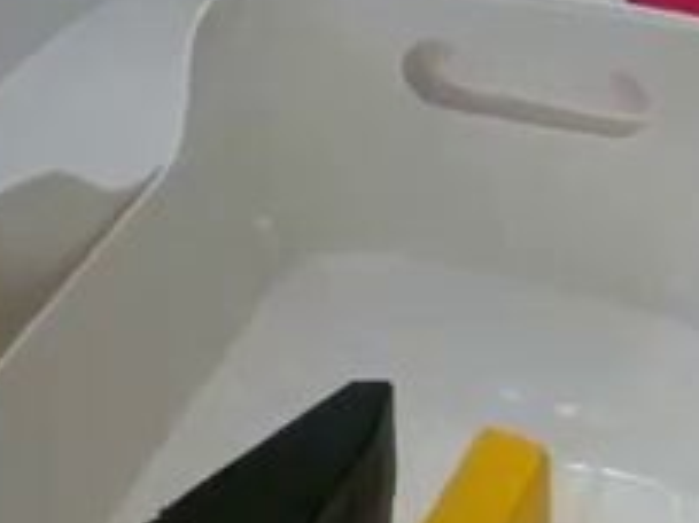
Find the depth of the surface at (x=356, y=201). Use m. The camera is 0.284 meters from the surface at (x=356, y=201).
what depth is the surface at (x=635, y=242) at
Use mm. 258 millimeters, roughly.
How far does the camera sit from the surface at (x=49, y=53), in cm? Depth: 39.0 centimeters.
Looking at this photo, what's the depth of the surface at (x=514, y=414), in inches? Close to 10.0 inches.
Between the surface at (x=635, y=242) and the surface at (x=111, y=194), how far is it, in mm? Estimated: 118 millimeters.
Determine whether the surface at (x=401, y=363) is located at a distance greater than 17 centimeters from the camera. Yep.
